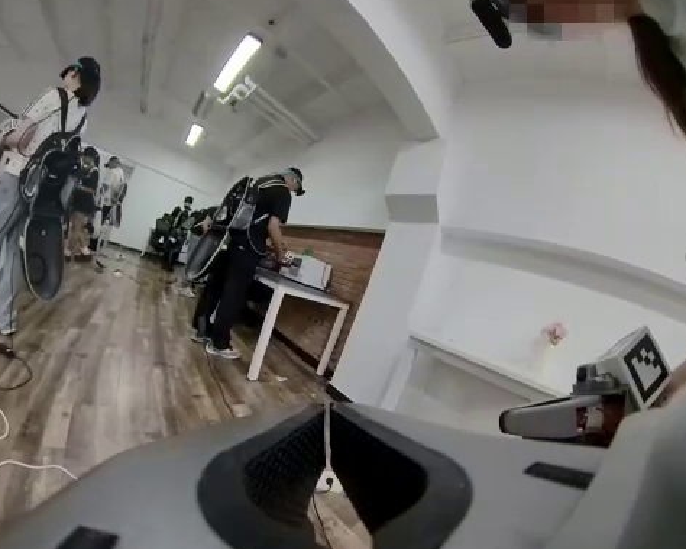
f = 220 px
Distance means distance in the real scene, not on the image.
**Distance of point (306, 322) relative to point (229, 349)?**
Approx. 0.90 m.

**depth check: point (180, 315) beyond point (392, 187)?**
Yes.

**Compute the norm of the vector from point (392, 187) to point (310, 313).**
Approx. 1.48 m.

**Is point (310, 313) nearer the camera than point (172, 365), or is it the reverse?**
Point (172, 365).

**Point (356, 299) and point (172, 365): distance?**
Approx. 1.57 m.

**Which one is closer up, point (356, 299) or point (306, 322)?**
Point (356, 299).

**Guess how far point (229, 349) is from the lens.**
Approx. 1.60 m.

